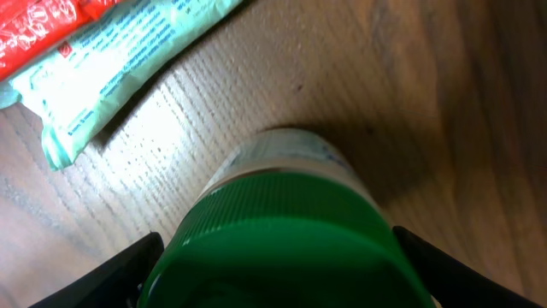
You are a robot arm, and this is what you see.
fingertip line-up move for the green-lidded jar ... right 0cm and up 3cm
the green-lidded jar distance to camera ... 6cm
